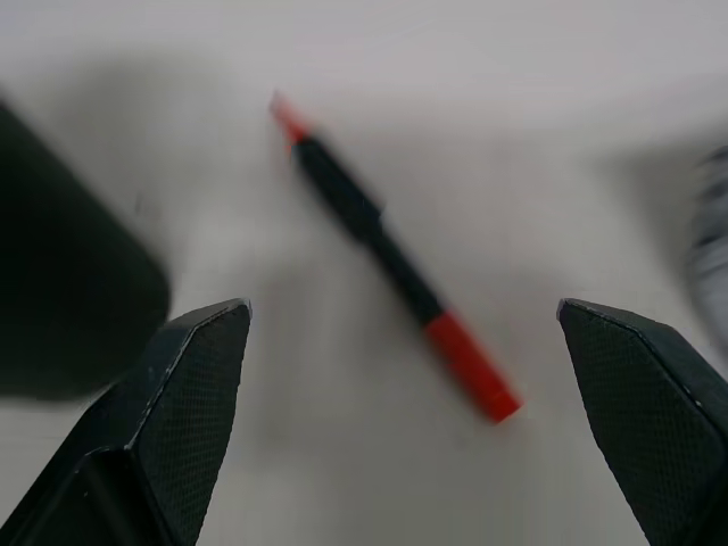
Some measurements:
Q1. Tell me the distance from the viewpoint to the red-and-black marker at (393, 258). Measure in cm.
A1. Close to 14.4 cm.

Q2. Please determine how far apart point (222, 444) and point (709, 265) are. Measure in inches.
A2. ~5.8 in

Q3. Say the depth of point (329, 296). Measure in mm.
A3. Looks like 146 mm.

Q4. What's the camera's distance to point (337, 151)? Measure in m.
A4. Point (337, 151) sits about 0.173 m away.

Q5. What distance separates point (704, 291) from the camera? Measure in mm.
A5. Roughly 134 mm.

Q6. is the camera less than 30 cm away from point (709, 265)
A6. Yes

